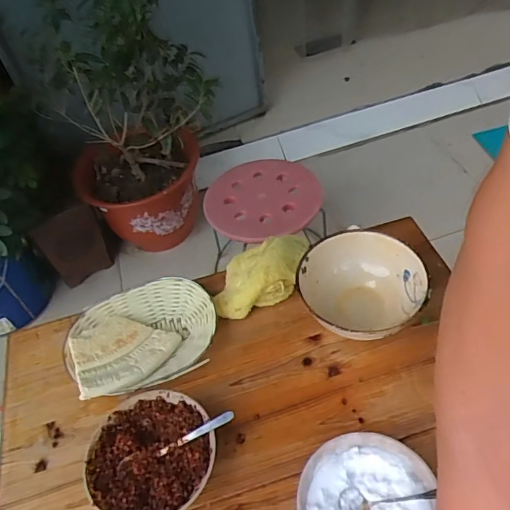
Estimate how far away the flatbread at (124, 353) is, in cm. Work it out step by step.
Endpoints: (74, 375), (181, 335)
True size ≈ 15.8 cm
Apparent size = √((181 − 74)² + (375 − 335)²) = 114 px
Focal length ≈ 470 px
Distance = focal length × true size ÷ apparent size = 470 × 15.8 ÷ 114 = 65.1 cm
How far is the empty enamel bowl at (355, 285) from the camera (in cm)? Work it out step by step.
Endpoints: (296, 285), (428, 285)
True size ≈ 18.2 cm
Apparent size = 428 − 296 = 132 px
Distance = focal length × true size ÷ apparent size = 470 × 18.2 ÷ 132 = 64.8 cm
